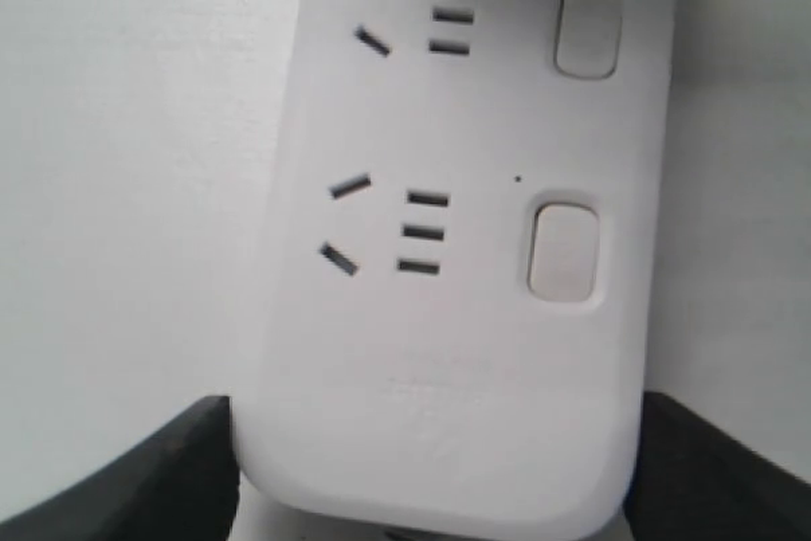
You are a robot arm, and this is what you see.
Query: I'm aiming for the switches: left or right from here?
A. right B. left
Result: A.
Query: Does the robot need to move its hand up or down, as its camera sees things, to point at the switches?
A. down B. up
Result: B.
